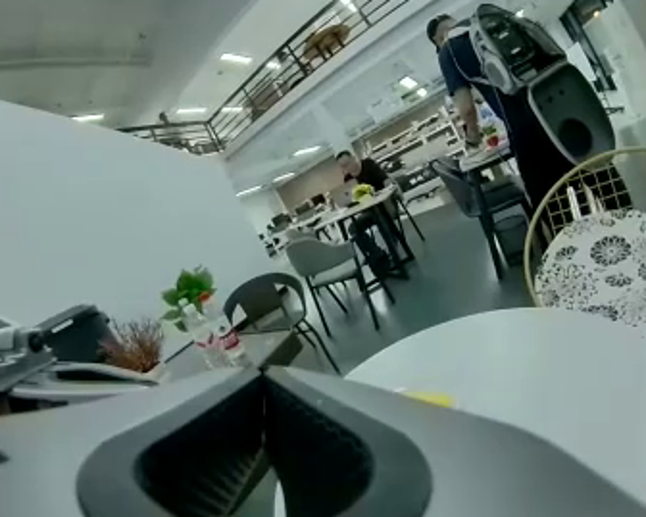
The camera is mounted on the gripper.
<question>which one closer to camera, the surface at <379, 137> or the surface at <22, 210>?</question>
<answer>The surface at <22, 210>.</answer>
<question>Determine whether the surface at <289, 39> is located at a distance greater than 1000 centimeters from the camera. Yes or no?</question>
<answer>No.</answer>
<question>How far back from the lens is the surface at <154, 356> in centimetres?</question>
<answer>83 centimeters.</answer>
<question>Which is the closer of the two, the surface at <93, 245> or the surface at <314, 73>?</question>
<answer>The surface at <93, 245>.</answer>
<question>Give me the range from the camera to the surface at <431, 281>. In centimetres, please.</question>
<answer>238 centimeters.</answer>
